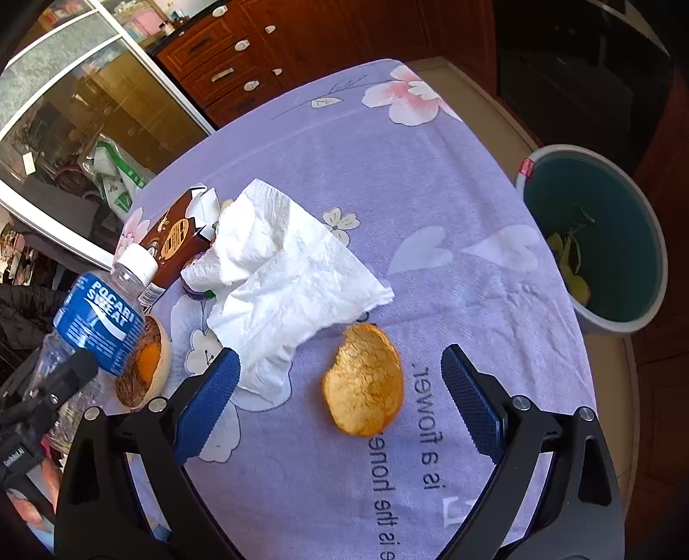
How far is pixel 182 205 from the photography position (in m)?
0.276

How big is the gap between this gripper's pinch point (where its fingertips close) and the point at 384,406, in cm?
4.9

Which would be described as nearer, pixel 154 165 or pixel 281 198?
pixel 281 198

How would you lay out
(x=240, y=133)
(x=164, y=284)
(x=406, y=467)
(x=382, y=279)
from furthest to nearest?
1. (x=240, y=133)
2. (x=164, y=284)
3. (x=382, y=279)
4. (x=406, y=467)

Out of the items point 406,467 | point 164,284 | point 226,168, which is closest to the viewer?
point 406,467

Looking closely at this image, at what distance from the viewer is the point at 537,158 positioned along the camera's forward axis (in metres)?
0.223

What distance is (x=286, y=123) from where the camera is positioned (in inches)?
12.04

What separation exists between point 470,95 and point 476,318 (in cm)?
116.9

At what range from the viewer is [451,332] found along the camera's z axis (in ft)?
0.501

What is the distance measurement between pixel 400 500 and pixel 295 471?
0.246 feet

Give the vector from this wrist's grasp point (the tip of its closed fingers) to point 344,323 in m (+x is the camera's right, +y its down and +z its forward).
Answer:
(0.002, -0.006, 0.049)

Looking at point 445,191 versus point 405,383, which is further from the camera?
point 445,191

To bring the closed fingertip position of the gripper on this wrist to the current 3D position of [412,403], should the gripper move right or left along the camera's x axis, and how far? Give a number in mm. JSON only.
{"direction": "right", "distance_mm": 43}

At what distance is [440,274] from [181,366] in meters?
0.244

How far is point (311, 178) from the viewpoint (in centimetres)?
24.4

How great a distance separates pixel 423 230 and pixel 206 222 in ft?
0.702

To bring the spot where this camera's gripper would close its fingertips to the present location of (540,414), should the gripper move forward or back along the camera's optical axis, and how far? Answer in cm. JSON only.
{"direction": "back", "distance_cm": 7.2}

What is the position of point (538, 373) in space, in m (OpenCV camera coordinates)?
(0.122, 0.059, 0.122)

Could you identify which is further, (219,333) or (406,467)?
(219,333)

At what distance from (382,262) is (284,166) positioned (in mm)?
165

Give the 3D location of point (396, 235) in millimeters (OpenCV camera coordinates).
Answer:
(41, -31, 191)

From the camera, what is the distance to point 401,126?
0.768 ft

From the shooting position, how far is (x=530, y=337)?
0.132 meters

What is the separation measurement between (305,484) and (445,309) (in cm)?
15.5

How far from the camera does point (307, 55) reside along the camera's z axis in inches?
35.58

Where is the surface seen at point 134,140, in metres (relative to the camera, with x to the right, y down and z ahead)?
(-0.845, -0.561, 0.727)

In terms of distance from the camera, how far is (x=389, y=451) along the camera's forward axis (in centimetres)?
13.6
